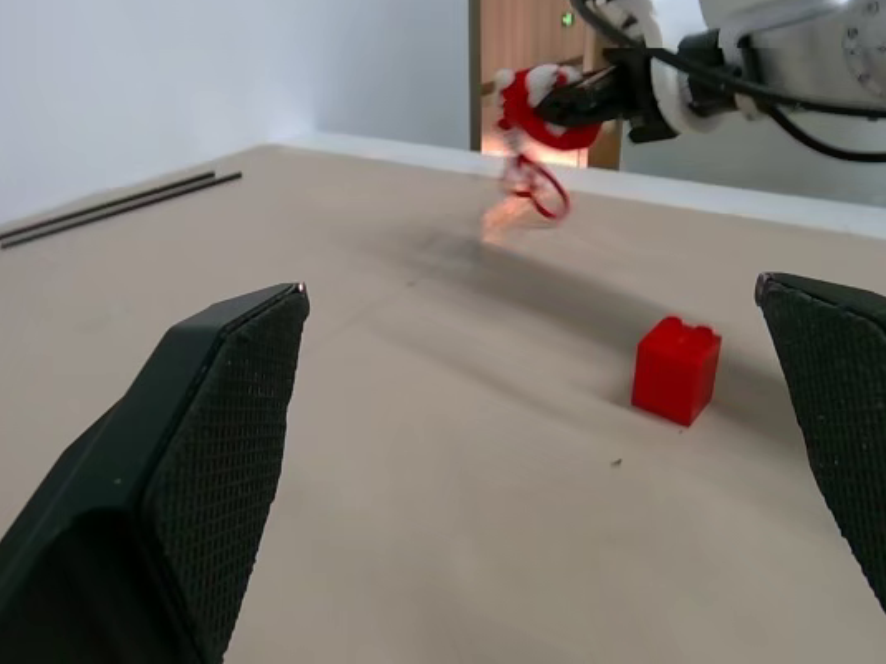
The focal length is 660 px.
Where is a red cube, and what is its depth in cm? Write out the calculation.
Location: (678, 358)
Opposite edges: (662, 415), (688, 326)
Size in the image = √((688 - 662)² + (415 - 326)²) = 93 px
Real size ≈ 4.4 cm
Distance = focal length · real size / size in the image = 660 · 4.4 / 93 = 31.2 cm
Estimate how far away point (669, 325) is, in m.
0.316
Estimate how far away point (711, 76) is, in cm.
30.7
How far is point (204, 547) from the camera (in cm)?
6.6
